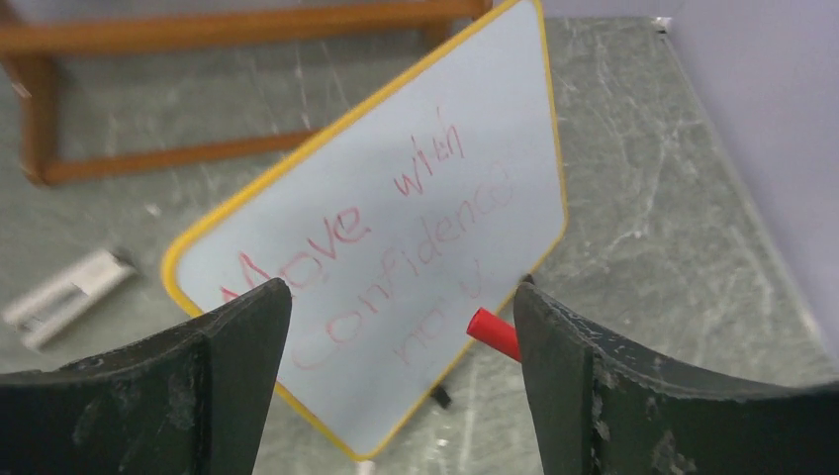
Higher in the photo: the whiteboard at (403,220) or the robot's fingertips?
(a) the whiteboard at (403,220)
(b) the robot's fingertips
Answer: a
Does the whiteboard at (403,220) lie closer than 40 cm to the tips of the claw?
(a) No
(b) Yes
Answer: b
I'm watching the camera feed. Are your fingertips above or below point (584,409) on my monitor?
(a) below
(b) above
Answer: b
